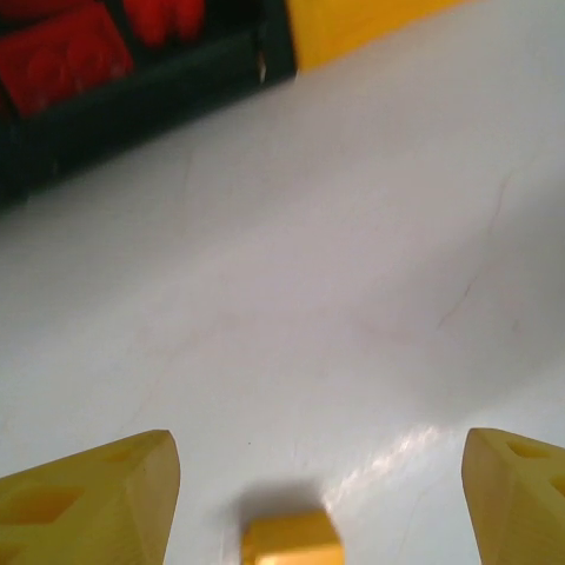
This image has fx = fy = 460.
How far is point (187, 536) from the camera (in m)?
0.214
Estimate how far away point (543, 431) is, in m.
0.251
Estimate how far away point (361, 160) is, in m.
0.234
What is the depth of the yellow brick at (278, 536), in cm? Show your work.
Actual size ≈ 4.5 cm
Endpoints: (243, 536), (339, 536)
Apparent size = 339 − 243 = 96 px
Distance = focal length × actual size ÷ apparent size = 460 × 4.5 ÷ 96 = 21.6 cm
